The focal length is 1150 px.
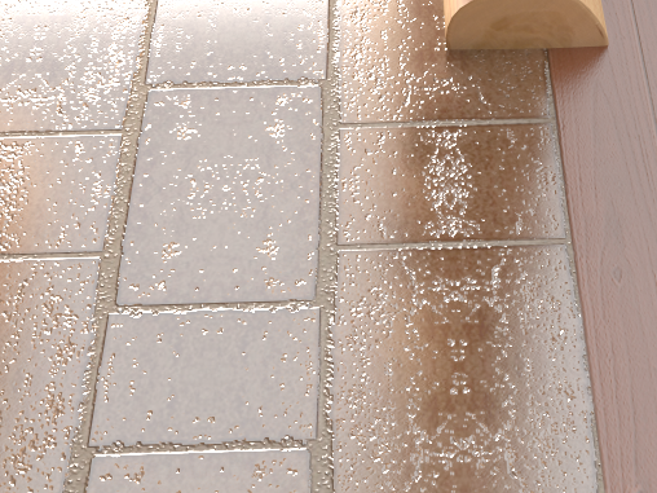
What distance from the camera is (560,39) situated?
2.31m

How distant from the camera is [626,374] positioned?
1824 millimetres

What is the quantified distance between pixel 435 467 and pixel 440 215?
0.51 meters

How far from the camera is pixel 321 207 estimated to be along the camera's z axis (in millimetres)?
2104

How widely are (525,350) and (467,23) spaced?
2.44 feet

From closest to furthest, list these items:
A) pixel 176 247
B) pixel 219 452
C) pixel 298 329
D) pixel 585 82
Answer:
pixel 219 452, pixel 298 329, pixel 176 247, pixel 585 82

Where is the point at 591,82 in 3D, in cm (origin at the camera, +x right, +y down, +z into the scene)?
(52, -32, 226)

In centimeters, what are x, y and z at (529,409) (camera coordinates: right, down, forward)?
(32, 26, 180)

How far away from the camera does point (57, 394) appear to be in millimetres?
1890

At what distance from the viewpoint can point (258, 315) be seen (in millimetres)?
1961

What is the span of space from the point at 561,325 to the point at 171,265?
69 cm

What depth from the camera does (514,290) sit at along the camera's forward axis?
1952mm

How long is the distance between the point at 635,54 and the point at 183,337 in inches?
42.3

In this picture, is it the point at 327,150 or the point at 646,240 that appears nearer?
the point at 646,240

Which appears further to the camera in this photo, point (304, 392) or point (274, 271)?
point (274, 271)

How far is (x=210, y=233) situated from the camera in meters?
2.09

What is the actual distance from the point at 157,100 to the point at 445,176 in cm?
60

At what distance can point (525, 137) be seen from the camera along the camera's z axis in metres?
2.18

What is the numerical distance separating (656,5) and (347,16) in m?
0.64

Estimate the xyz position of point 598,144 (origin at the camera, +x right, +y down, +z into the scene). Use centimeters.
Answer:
(51, -19, 216)

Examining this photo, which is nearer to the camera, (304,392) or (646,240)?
(304,392)

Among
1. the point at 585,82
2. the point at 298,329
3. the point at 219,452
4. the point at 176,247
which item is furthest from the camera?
the point at 585,82

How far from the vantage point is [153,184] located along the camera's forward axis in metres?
2.17
